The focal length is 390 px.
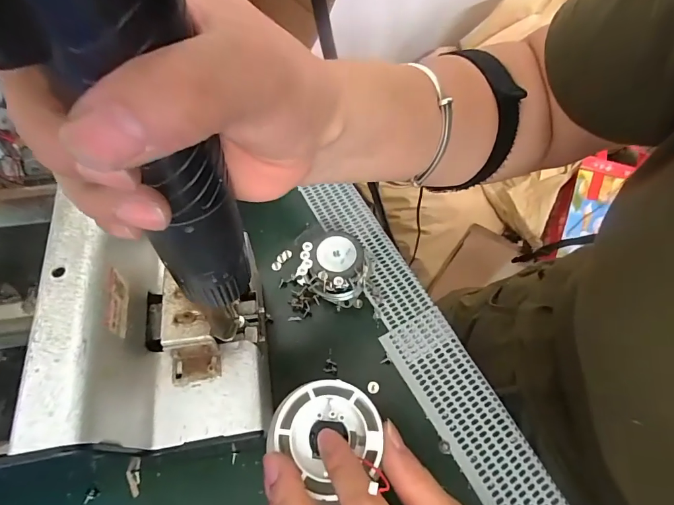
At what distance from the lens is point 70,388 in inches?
5.63

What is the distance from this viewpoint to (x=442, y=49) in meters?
0.91

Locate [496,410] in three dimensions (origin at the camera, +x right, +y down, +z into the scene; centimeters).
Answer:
(11.4, 11.3, 28.0)

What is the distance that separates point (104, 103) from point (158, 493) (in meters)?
0.26

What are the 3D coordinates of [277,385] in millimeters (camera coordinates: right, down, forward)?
(-43, 95, 281)

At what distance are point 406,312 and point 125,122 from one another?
26.5 cm

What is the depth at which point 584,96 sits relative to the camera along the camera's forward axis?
0.21m

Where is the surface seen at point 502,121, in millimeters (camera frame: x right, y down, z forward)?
(96, -76, 228)

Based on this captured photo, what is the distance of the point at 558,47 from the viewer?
218 mm

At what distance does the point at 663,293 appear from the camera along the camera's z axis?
17.7cm

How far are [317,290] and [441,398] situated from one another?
124 millimetres

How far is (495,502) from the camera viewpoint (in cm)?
25.5

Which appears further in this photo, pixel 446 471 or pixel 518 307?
pixel 518 307

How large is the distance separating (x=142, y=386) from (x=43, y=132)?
0.15 m

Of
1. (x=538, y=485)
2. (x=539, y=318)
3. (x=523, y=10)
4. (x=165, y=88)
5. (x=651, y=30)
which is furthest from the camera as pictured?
(x=523, y=10)

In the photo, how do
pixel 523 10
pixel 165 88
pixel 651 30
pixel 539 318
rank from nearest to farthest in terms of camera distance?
1. pixel 165 88
2. pixel 651 30
3. pixel 539 318
4. pixel 523 10

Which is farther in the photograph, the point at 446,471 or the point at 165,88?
the point at 446,471

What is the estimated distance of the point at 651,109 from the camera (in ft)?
0.64

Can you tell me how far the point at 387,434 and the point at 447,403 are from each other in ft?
0.34

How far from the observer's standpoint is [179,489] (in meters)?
0.25

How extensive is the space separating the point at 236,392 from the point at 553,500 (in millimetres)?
218

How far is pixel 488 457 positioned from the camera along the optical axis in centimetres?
26.7

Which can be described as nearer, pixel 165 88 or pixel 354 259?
pixel 165 88
